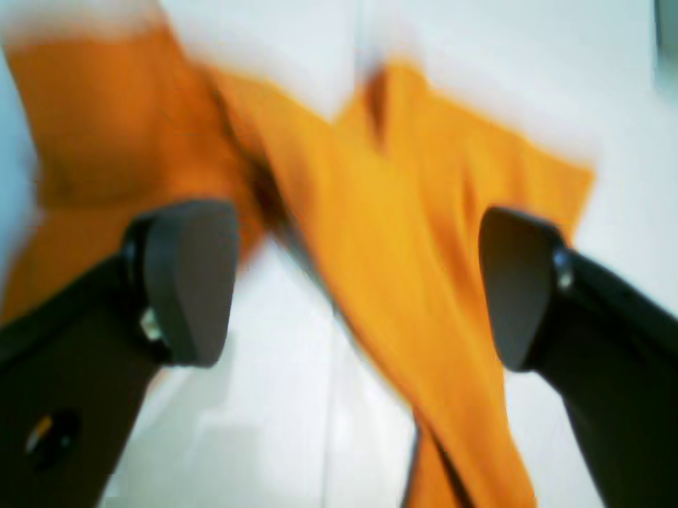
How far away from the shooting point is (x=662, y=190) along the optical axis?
0.34 metres

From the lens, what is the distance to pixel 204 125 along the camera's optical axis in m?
0.27

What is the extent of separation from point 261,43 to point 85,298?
27.7 cm

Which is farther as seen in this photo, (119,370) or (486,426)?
(486,426)

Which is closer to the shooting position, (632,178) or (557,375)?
(557,375)

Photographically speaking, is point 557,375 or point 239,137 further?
point 239,137

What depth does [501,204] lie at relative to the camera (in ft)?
1.01

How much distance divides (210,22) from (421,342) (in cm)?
27.9

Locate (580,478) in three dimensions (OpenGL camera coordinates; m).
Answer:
(0.190, -0.176, -0.293)

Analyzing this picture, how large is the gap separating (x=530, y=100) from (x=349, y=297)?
0.23 meters

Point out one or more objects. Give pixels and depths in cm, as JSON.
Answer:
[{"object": "t-shirt", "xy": [396, 212], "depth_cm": 28.7}]

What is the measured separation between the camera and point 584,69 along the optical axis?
1.132 feet

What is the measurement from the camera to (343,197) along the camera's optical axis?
27.8 centimetres

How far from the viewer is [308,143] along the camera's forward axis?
0.904ft

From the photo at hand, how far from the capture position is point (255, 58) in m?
0.29

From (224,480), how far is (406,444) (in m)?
0.12

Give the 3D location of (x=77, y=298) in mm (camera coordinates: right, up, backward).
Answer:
(-45, -8, -68)

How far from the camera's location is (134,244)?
7.3 centimetres
